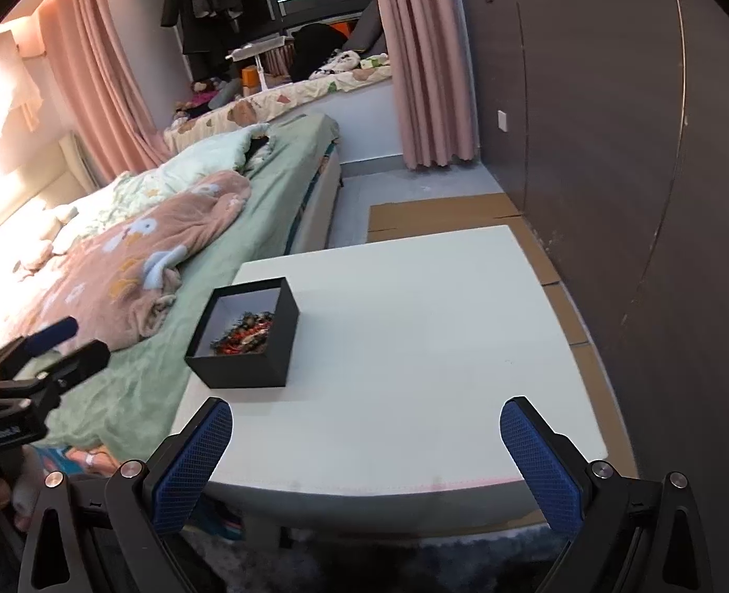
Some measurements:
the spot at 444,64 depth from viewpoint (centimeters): 130.1
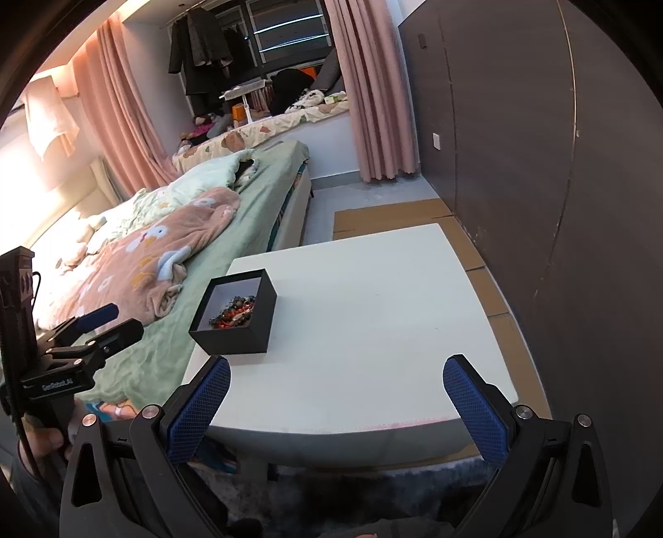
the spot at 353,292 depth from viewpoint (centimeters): 39.1
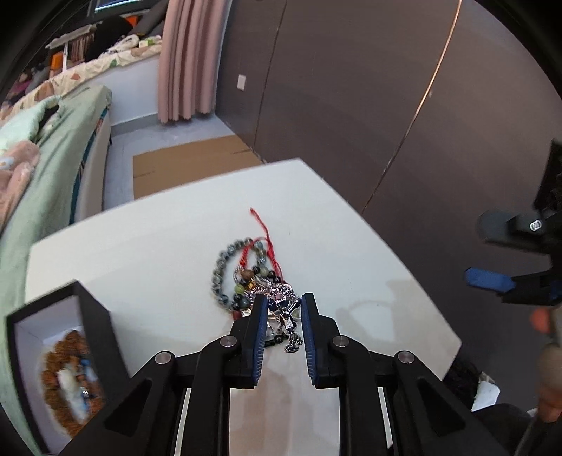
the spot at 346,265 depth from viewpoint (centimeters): 22.6
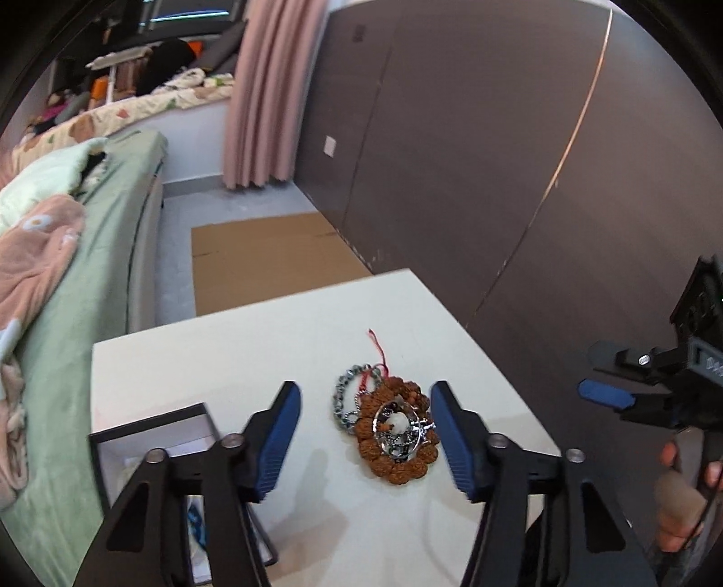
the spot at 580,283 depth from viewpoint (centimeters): 46.3
